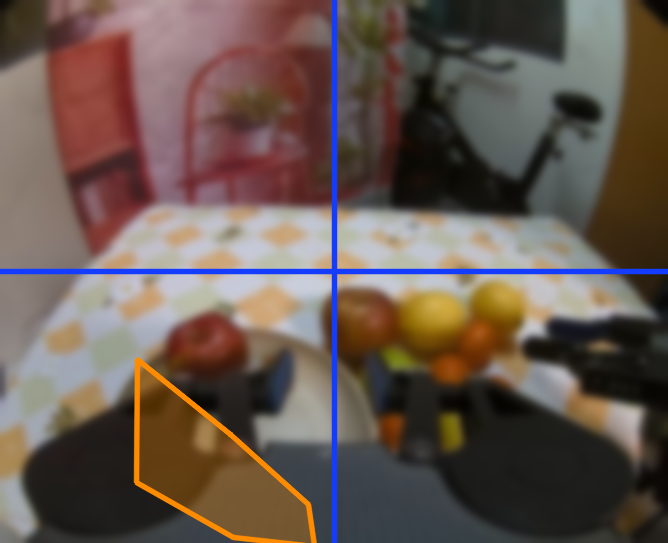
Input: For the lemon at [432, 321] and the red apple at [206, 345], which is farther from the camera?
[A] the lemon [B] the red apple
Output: [A] the lemon
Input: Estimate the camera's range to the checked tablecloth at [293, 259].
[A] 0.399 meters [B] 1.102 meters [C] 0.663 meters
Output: [A] 0.399 meters
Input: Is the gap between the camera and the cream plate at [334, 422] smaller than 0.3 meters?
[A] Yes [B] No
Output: [A] Yes
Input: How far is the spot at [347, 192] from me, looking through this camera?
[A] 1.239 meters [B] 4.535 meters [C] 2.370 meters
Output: [A] 1.239 meters
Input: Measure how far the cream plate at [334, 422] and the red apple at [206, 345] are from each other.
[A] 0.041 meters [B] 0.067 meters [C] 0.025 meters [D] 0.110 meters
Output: [D] 0.110 meters
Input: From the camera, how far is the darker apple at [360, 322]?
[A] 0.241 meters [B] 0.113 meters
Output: [A] 0.241 meters
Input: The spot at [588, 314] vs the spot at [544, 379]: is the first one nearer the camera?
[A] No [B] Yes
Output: [A] No
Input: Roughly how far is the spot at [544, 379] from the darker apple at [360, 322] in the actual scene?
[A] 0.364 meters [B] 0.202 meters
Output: [B] 0.202 meters
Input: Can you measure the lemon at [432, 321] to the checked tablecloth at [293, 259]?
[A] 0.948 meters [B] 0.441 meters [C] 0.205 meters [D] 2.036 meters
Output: [C] 0.205 meters
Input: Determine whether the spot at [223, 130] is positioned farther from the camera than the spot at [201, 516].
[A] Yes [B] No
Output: [A] Yes
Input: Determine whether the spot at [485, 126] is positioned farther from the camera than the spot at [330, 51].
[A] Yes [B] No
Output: [A] Yes
